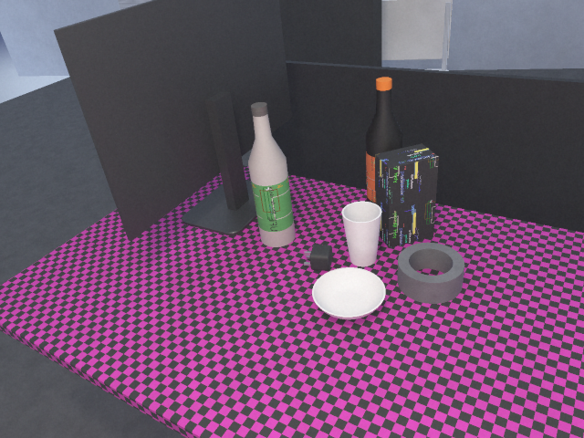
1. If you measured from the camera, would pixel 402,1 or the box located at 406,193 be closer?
box located at 406,193
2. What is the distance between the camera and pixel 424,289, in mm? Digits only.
837
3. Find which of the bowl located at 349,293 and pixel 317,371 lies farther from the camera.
bowl located at 349,293
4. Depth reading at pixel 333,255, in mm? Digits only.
993
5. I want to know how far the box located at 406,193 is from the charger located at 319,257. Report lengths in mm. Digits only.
206
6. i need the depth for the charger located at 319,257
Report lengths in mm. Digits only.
934
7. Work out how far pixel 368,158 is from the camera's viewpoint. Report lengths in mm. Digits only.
1026
